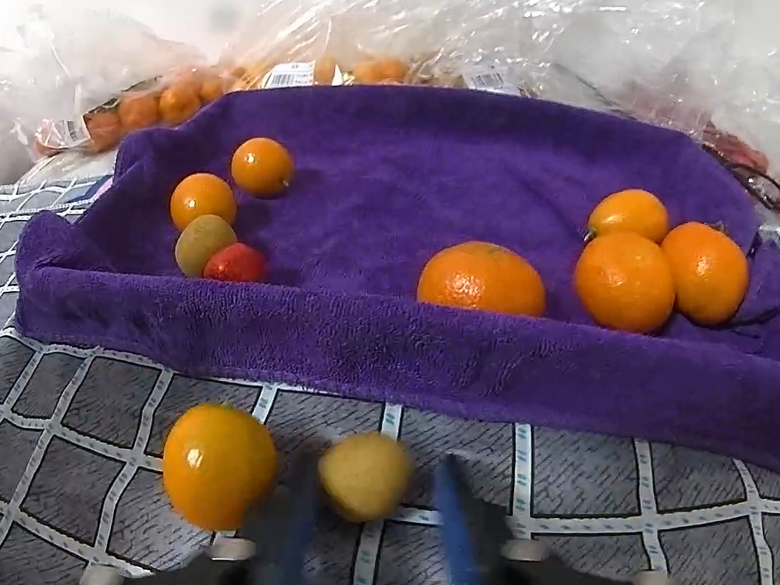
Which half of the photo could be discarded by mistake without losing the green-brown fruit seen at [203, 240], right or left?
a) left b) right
b
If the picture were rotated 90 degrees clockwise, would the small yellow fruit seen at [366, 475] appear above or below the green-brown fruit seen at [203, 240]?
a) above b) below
b
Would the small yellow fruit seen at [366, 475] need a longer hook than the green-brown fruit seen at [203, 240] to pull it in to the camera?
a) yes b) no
b
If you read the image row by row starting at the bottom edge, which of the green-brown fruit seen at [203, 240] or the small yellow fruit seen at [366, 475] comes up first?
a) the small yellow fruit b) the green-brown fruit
a
